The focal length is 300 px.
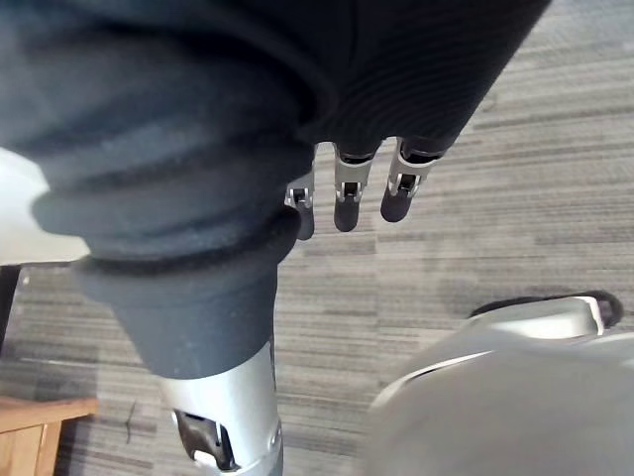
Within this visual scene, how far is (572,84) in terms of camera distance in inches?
21.18

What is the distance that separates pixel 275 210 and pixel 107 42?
36 mm

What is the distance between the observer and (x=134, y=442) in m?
0.61

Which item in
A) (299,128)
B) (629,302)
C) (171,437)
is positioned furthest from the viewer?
(171,437)

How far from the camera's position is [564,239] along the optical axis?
49.1 centimetres

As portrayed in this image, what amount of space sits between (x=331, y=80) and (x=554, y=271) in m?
0.58

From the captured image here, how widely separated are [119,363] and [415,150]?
0.78 m

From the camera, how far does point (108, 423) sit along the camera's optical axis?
63.4cm

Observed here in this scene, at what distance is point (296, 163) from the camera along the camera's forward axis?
0.06m

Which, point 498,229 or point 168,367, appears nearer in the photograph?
point 168,367

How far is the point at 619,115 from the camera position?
0.51 metres

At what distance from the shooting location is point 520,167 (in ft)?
1.74

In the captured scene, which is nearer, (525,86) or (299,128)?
(299,128)

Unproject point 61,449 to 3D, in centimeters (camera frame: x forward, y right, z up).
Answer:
(64.2, -55.1, -44.1)

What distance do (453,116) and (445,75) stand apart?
22 millimetres

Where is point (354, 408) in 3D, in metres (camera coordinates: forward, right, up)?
(0.511, 0.075, -0.271)

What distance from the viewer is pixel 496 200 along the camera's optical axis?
1.732ft

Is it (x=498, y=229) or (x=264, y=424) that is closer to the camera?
(x=264, y=424)

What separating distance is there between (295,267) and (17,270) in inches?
31.46

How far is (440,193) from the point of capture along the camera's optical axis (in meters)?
0.55

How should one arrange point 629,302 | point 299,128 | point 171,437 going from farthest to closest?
point 171,437 > point 629,302 > point 299,128

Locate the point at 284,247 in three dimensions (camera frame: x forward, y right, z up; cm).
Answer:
(6.4, -0.6, 0.1)

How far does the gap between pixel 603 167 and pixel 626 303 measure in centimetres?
23.0
